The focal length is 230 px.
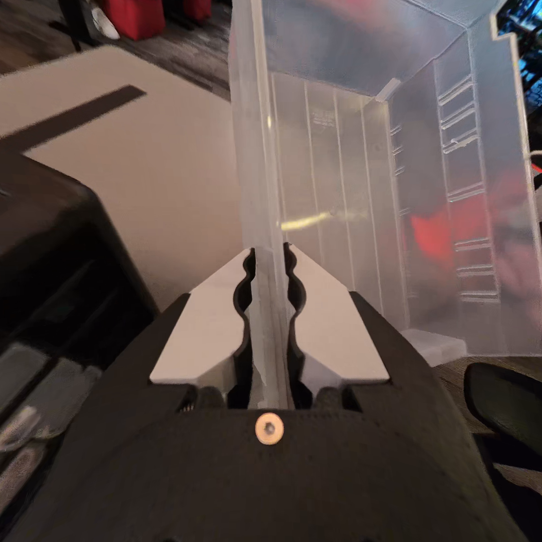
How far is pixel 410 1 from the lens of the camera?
179mm

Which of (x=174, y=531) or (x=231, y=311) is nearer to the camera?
(x=174, y=531)

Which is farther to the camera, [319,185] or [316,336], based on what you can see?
[319,185]

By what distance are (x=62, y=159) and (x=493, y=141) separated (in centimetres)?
56.1

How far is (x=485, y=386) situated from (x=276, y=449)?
344mm

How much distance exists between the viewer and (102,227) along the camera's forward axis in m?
0.128

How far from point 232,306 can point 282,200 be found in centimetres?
14.4

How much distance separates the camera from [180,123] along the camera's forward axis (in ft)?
1.602

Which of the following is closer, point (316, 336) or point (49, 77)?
point (316, 336)

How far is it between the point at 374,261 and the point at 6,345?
27.6 cm

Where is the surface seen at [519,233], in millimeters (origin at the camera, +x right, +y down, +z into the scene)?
(195, -29, 178)

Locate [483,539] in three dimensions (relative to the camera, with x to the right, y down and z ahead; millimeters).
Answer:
(34, 43, 36)

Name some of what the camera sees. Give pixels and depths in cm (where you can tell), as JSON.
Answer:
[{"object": "clear plastic drawer", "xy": [366, 205]}, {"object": "dark strip", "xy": [73, 117], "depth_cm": 42.2}, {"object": "desk", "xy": [164, 181], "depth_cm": 40.0}]

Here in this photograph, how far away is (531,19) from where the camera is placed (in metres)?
3.184

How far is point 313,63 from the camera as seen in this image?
0.211 meters

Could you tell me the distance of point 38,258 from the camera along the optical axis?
103mm

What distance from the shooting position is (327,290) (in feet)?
0.312

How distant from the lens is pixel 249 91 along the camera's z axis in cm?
13.9
